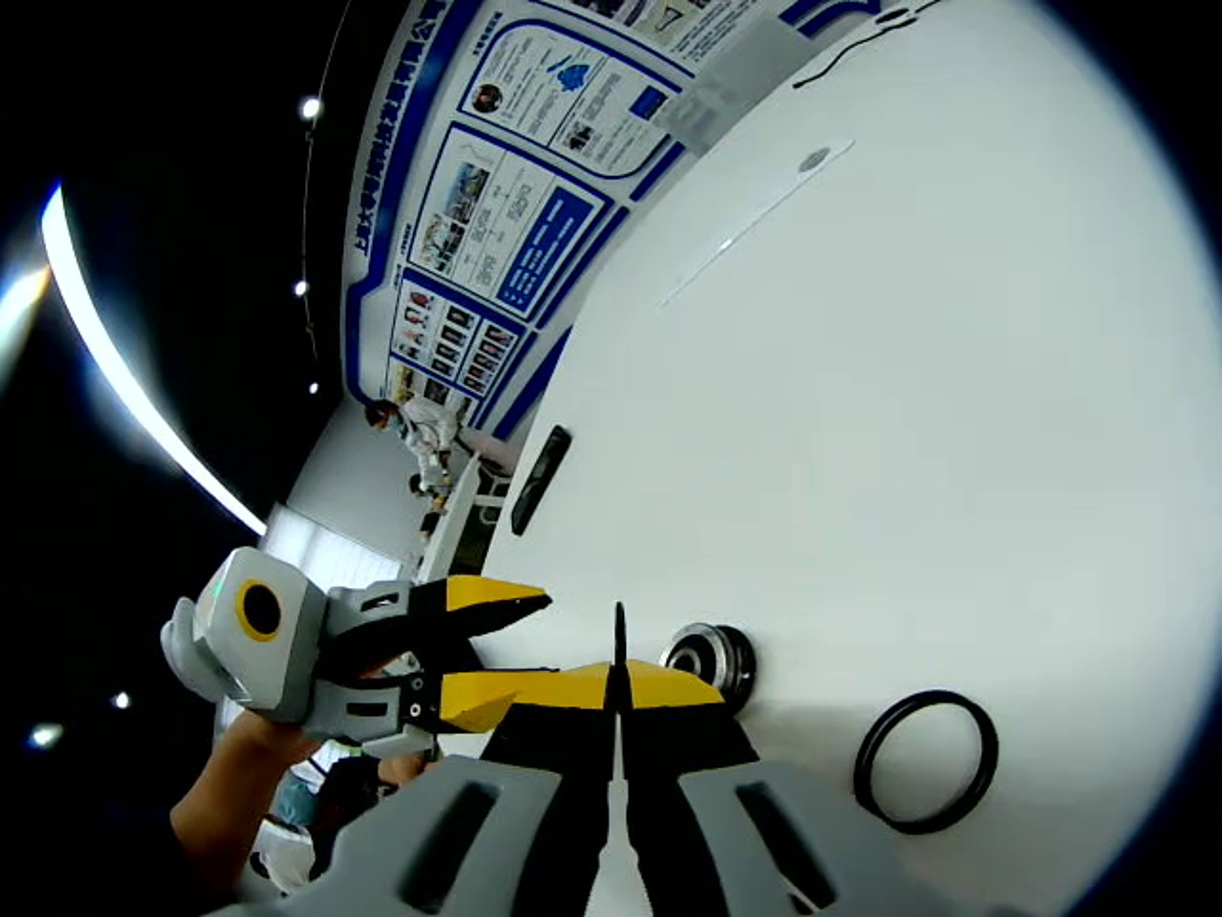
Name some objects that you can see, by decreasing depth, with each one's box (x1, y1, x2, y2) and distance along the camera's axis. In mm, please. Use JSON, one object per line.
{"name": "blue white poster", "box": [391, 281, 472, 380], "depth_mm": 2919}
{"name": "blue white poster", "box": [409, 128, 603, 313], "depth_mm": 2042}
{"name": "round metal bearing", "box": [659, 623, 756, 714], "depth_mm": 139}
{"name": "black rubber ring", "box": [718, 625, 756, 714], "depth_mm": 135}

